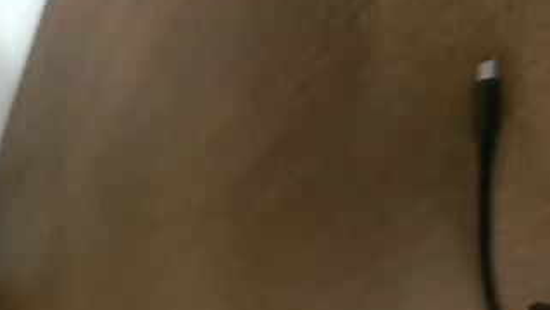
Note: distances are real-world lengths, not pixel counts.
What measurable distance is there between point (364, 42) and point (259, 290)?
0.510ft

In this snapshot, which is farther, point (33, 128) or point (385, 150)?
point (33, 128)

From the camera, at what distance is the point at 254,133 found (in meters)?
0.304

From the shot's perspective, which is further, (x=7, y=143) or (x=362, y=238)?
(x=7, y=143)

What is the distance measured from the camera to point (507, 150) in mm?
203

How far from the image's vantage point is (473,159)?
212 millimetres

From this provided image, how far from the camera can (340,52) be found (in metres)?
0.251

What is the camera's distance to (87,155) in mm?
465

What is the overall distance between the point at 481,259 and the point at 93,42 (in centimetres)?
32.9

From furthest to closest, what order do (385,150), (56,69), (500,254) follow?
(56,69) > (385,150) > (500,254)

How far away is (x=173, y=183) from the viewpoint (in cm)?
37.2

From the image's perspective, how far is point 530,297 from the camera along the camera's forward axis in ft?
0.674

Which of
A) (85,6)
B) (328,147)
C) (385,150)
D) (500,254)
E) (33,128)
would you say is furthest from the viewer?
(33,128)

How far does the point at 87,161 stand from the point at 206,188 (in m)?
0.169

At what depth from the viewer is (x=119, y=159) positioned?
424 millimetres

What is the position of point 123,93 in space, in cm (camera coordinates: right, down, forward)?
(-11.1, -4.5, 40.4)

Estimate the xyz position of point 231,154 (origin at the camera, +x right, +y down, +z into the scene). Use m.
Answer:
(-0.025, -0.001, 0.321)

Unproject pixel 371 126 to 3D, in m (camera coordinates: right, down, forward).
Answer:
(0.042, -0.013, 0.245)

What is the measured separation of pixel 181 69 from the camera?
0.345 meters

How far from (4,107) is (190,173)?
0.336 m

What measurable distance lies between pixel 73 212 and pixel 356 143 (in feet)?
1.113

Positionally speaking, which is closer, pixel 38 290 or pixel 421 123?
pixel 421 123

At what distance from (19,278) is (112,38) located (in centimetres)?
38.8
